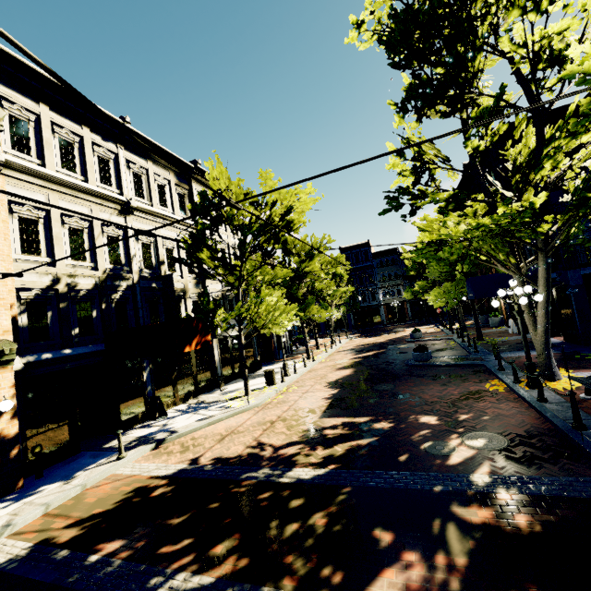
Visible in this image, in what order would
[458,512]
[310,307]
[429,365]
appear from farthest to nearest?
[310,307] → [429,365] → [458,512]

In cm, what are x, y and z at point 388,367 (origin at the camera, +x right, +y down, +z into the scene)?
(533, 417, 1698)

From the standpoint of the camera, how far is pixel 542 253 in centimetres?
984

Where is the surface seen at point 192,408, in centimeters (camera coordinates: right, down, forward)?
(-497, 546, 1426)

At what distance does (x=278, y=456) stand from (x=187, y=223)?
14.6m

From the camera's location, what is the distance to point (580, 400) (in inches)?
334

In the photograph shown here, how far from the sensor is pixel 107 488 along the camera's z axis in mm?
7926

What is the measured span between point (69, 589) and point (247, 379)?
10433 millimetres

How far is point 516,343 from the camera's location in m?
17.7

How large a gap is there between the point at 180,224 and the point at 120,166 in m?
4.17

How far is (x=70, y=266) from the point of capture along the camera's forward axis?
37.8 ft

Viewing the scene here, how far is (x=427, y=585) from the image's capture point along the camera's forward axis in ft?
12.7

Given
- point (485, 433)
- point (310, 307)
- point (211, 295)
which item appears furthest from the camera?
point (310, 307)

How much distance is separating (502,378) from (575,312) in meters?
7.18

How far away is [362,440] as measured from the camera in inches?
329

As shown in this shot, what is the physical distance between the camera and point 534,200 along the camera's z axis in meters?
8.59

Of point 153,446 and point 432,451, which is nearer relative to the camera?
point 432,451

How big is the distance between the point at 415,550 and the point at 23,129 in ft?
54.6

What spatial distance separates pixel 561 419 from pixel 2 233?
16.6m

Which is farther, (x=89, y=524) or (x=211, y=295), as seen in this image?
(x=211, y=295)

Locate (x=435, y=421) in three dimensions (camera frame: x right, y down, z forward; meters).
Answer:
(4.19, 3.78, 8.86)

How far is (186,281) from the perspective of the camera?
17.4 meters

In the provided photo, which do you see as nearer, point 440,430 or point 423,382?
point 440,430
